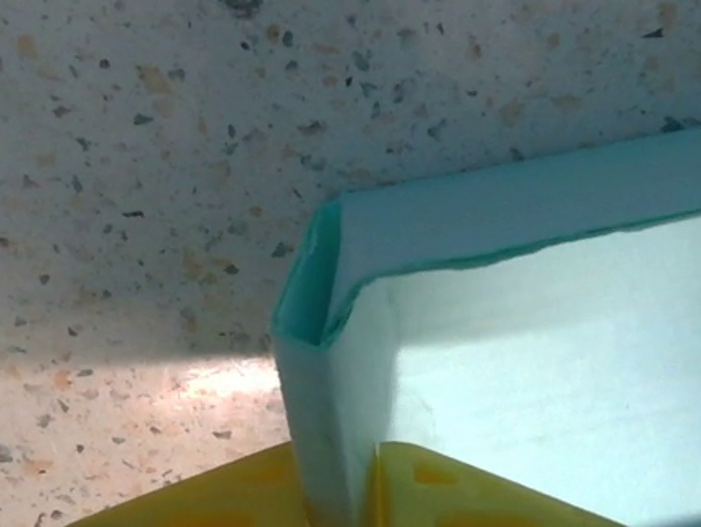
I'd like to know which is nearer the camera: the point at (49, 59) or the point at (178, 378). point at (49, 59)
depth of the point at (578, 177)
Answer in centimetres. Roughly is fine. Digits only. 10
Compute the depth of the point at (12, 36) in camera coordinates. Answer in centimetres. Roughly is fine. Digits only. 9
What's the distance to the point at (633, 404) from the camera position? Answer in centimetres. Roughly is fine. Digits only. 12
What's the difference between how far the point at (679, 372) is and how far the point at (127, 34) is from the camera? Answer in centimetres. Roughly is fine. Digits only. 3
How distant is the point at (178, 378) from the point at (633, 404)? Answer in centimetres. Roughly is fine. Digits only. 9
